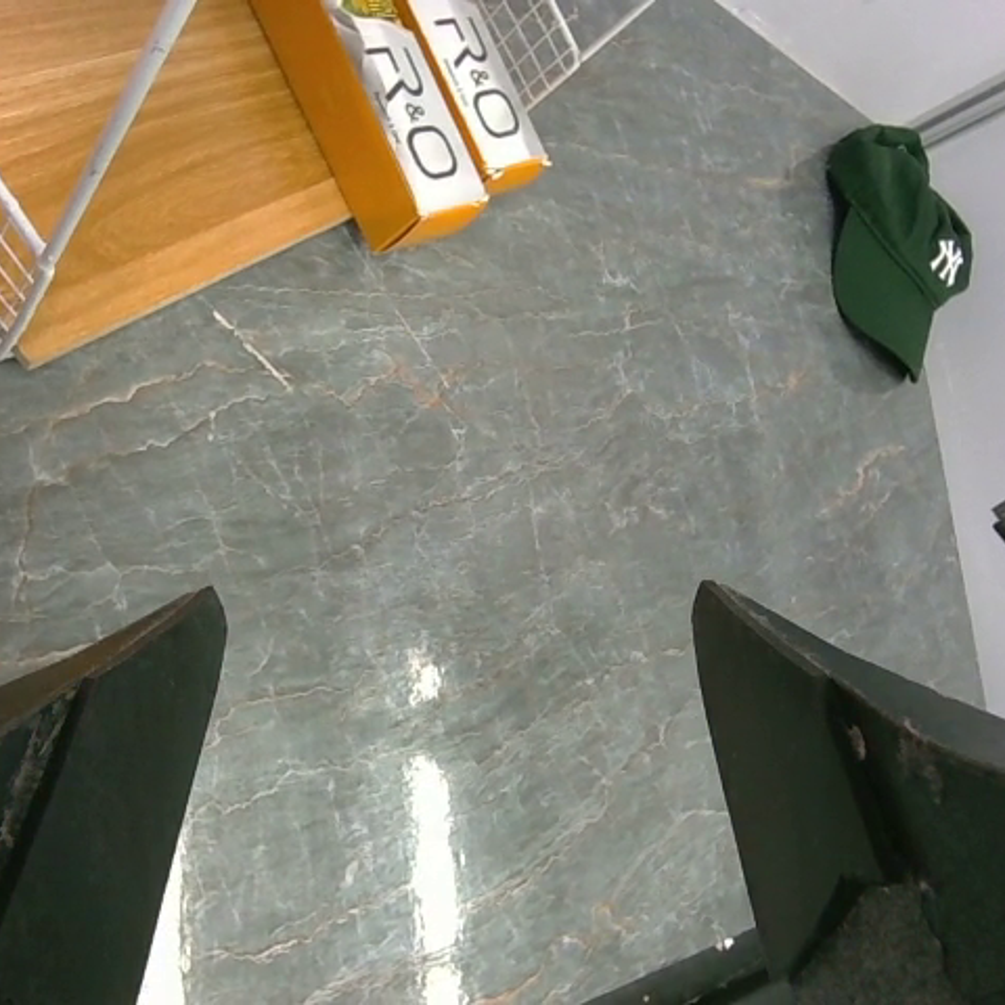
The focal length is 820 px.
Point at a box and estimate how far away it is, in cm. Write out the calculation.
Position in the image: (359, 74)
Opposite edges: (315, 134), (434, 76)
Span in the image = √((434 − 315)² + (134 − 76)²) = 132 px
Real span ≈ 6.0 cm
Distance = focal length × real span ÷ span in the image = 820 × 6.0 ÷ 132 = 37.3 cm
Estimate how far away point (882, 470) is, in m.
0.71
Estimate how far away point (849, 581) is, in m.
0.64
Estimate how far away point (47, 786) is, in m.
0.09
